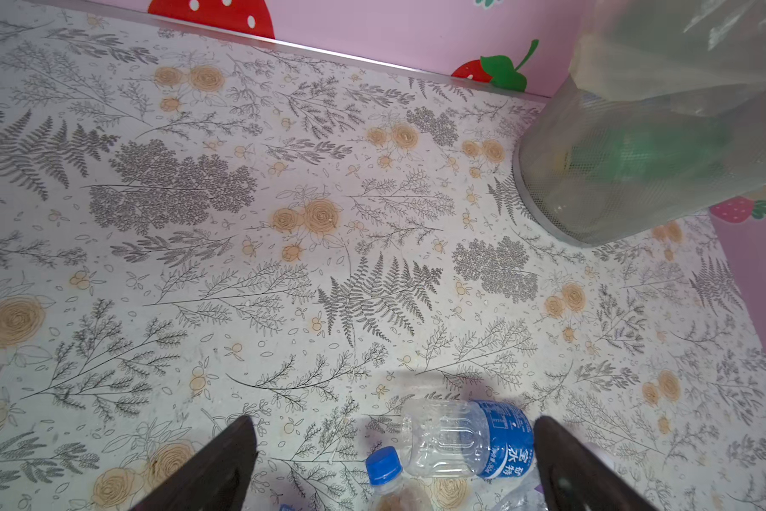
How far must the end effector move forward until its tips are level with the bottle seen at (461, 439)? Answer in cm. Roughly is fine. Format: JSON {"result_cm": 10}
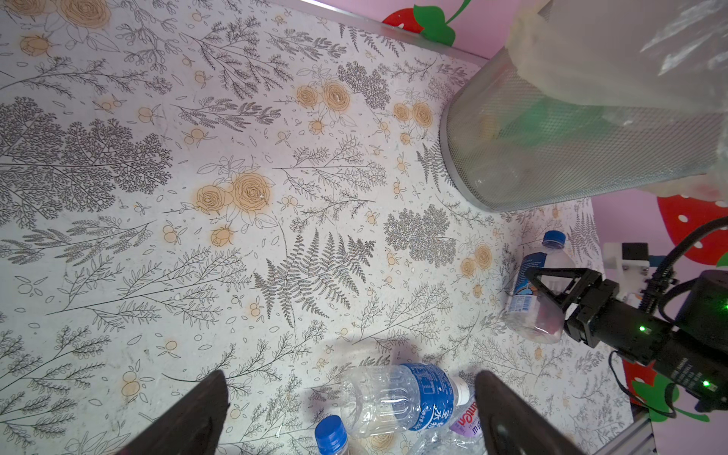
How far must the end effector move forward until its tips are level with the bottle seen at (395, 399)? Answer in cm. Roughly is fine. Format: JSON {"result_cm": 10}
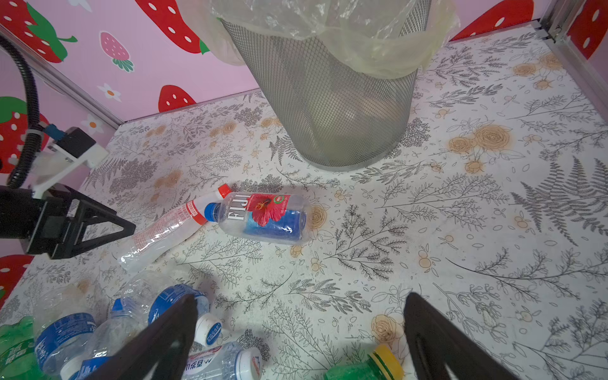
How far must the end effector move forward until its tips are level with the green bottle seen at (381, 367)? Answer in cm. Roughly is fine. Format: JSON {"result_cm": 5}
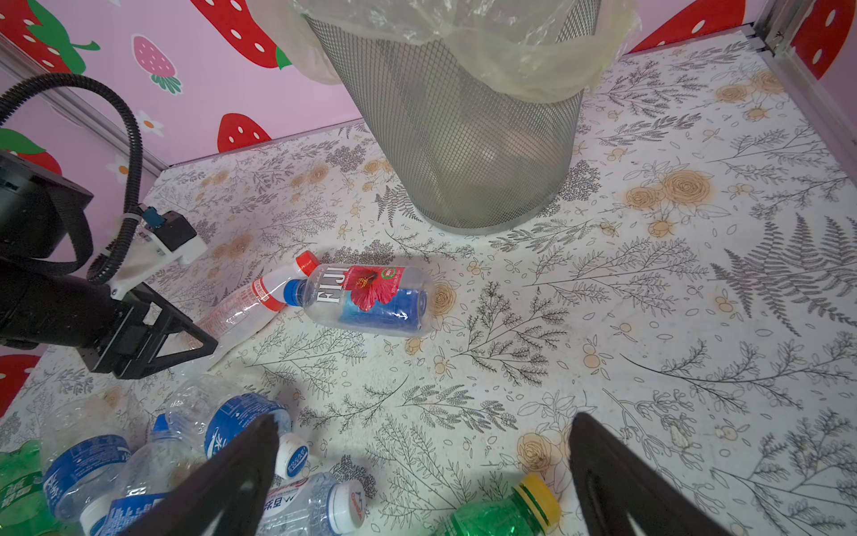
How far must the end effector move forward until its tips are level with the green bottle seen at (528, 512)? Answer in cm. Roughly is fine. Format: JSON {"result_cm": 6}
